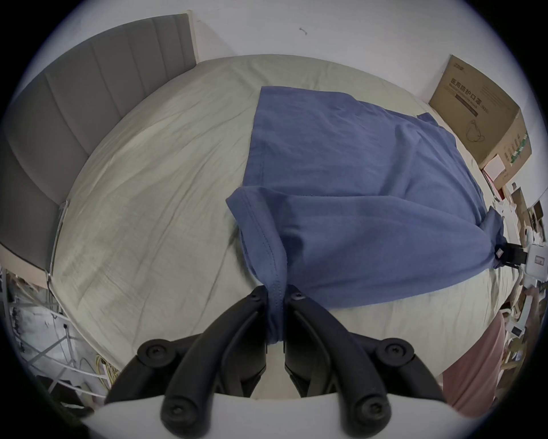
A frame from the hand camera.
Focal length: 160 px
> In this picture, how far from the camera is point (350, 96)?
I'd estimate 26.5 cm.
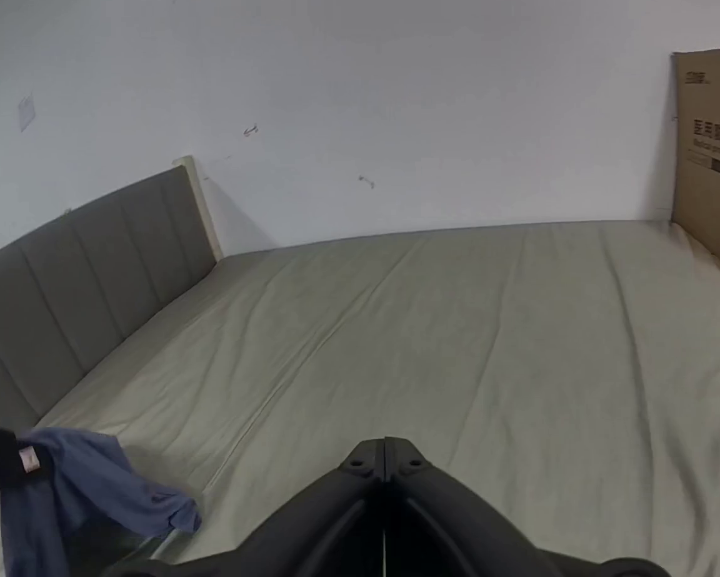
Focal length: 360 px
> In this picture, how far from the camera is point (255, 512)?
I'd estimate 32.4 cm.
